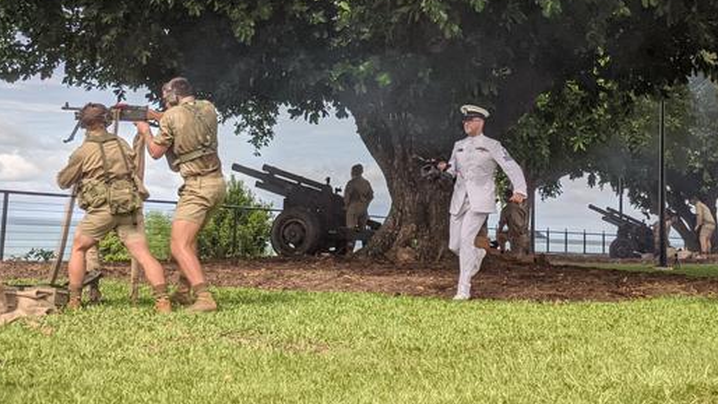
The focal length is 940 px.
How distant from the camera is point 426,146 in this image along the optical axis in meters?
17.2

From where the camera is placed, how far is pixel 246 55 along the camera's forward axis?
54.6 feet

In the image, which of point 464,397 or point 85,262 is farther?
point 85,262

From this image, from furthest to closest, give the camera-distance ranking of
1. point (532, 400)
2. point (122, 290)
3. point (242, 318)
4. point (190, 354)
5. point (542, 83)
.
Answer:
point (542, 83), point (122, 290), point (242, 318), point (190, 354), point (532, 400)

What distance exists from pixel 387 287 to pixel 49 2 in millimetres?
8281

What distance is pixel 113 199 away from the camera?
8433mm

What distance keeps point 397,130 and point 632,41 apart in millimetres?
4494

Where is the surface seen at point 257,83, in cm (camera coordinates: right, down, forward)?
(-191, -225, 1782)

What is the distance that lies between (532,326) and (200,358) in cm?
324

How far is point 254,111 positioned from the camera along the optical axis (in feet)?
71.2

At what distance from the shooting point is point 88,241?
8528 mm

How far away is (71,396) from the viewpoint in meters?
4.85

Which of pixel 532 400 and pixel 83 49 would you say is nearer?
pixel 532 400

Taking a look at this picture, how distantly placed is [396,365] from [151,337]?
81.7 inches

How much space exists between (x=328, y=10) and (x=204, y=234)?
30.8ft

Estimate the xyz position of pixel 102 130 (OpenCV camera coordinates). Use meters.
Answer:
(-2.32, -0.64, 8.56)

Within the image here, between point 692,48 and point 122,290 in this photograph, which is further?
point 692,48

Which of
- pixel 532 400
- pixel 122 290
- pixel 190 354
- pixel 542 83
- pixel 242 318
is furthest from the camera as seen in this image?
pixel 542 83

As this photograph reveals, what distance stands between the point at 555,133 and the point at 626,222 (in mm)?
10016

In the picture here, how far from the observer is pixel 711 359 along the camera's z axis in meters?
6.00

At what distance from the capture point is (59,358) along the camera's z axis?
5993 mm

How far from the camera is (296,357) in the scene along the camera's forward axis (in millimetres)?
6109

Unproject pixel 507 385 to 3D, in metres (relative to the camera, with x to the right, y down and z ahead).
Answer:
(0.81, 1.00, 5.11)
